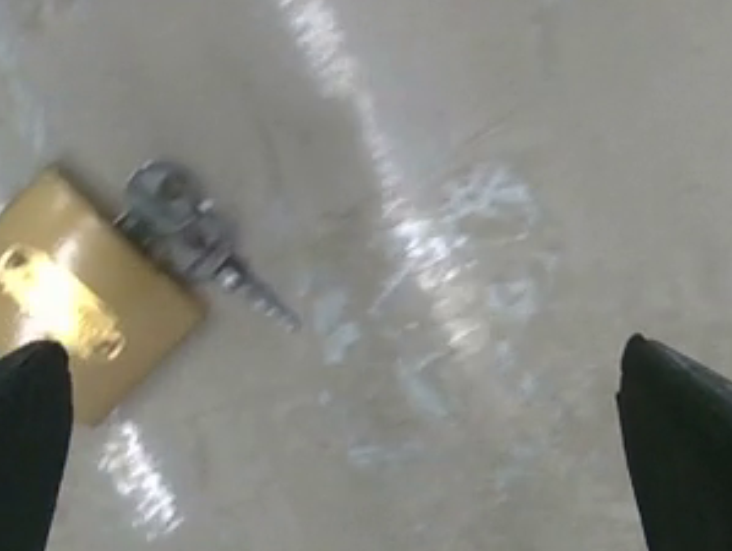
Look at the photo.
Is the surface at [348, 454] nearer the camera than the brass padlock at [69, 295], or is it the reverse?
The brass padlock at [69, 295].
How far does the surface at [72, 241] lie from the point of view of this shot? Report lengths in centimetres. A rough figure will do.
24 cm.
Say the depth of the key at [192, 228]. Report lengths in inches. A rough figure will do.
10 in.
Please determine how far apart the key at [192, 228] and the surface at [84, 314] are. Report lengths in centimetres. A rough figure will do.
4 cm.
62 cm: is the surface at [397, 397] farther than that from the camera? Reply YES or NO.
NO.
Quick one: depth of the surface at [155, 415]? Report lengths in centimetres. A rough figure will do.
27 cm.
